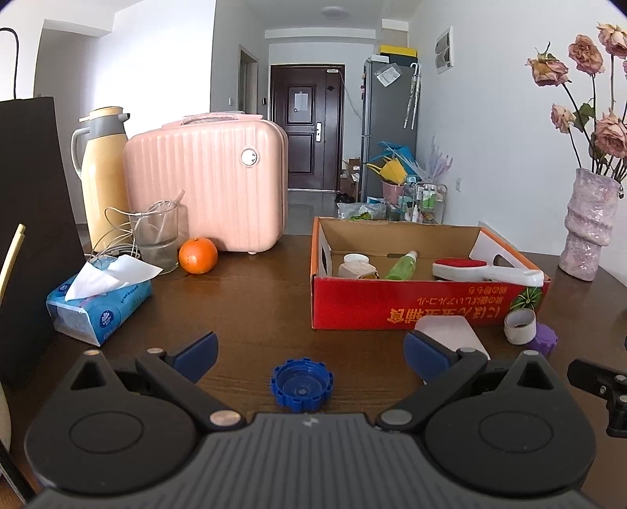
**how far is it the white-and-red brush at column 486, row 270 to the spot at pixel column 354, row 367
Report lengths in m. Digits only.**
0.212

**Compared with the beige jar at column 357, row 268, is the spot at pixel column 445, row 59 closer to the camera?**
No

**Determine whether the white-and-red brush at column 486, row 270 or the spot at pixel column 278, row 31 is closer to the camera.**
white-and-red brush at column 486, row 270

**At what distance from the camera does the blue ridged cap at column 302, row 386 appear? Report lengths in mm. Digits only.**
250

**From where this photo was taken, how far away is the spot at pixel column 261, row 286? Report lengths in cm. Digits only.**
42.8

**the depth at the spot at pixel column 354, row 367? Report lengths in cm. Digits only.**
28.1

